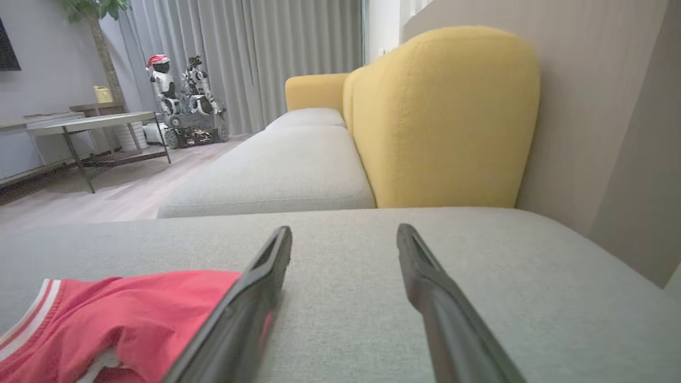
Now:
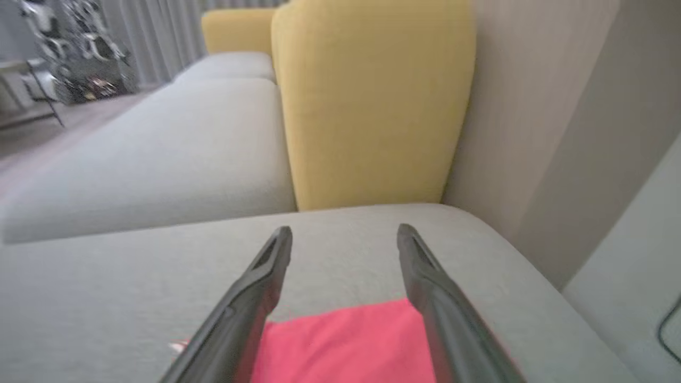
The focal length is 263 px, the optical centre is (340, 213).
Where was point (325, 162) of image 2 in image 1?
[412, 171]
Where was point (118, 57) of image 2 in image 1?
[216, 112]
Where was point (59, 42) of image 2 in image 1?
[173, 101]
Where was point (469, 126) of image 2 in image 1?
[538, 145]
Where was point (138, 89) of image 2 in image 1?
[228, 138]
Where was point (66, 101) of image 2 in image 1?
[172, 145]
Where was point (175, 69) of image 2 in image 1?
[257, 124]
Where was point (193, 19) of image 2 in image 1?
[276, 84]
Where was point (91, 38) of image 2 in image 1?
[198, 98]
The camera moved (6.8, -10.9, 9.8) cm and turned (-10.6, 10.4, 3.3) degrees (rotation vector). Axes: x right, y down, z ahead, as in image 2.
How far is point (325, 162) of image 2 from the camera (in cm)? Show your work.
In image 1: (412, 171)
Lens distortion: small
With the camera's turn undone = (412, 171) rotated by (10.6, -10.4, -3.3) degrees = (361, 118)
Shift in y = 118 - 162 = -44 px
Pixels from centre = 118 - 213 = -95 px
Depth = (focal length × move down - pixels from centre × move ahead) / shift = (263 × (-10.9) - (-95) × 9.8) / (-44) = (-2866.7 - (-931)) / (-44) = -1935.7 / (-44) = 44.0 cm
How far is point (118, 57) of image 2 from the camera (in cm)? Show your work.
In image 1: (216, 112)
Lens distortion: too large to triangulate
Depth by eye ≈ 247.0 cm
